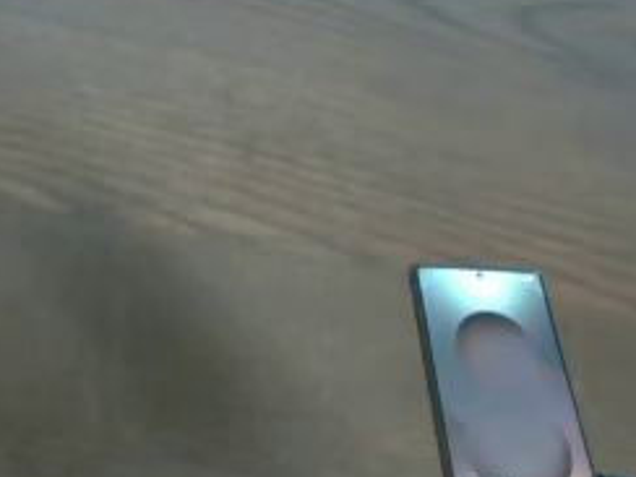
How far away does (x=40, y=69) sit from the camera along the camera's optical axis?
50.4 cm

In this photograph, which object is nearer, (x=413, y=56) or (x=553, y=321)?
(x=553, y=321)

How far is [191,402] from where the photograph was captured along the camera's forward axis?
0.415 m

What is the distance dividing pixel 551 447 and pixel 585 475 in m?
0.021

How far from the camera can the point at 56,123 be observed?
1.589 feet

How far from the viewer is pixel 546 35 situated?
65.2 centimetres

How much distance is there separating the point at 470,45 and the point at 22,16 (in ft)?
1.029

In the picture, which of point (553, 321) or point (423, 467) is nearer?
point (423, 467)

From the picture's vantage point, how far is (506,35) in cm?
64.0

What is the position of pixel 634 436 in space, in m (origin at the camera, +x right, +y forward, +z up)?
(0.165, 0.480, -0.105)

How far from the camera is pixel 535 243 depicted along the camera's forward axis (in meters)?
0.536

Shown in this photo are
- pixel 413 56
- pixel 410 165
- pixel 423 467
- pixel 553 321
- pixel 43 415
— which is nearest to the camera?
pixel 43 415

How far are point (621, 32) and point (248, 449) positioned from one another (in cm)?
45.5

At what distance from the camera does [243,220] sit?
484mm

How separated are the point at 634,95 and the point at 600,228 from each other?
0.450 ft

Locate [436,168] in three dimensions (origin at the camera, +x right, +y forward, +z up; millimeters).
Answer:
(72, 548, 44)

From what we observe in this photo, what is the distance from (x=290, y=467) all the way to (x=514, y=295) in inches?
6.89

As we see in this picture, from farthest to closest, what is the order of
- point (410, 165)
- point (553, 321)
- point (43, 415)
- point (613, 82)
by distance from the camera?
point (613, 82) > point (410, 165) > point (553, 321) > point (43, 415)

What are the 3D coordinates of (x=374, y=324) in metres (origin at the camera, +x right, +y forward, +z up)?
(0.028, 0.471, -0.047)

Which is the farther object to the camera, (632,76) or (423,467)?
(632,76)

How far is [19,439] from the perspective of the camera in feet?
1.245

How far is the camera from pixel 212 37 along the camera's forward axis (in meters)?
0.558

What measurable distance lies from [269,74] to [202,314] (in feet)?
0.611
